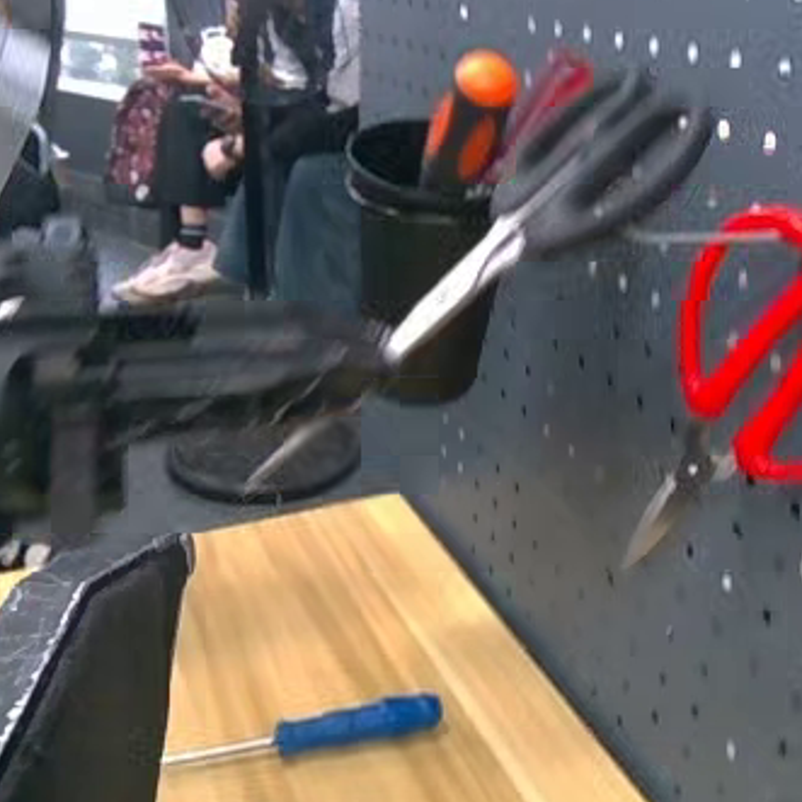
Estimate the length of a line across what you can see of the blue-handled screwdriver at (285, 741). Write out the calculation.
True size: about 13.6 cm
Opposite edges: (176, 765), (441, 707)
Apparent size = sqrt((441 - 176)^2 + (765 - 707)^2) = 271 px
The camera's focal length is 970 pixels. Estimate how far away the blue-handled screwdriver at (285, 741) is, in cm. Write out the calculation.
Depth = focal length * true size / apparent size = 970 * 13.6 / 271 = 48.7 cm
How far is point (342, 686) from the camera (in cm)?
53.1
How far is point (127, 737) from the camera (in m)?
0.081
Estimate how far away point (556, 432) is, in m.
0.508
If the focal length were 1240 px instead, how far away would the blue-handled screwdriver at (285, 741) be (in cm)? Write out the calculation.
Depth = focal length * true size / apparent size = 1240 * 13.6 / 271 = 62.2 cm
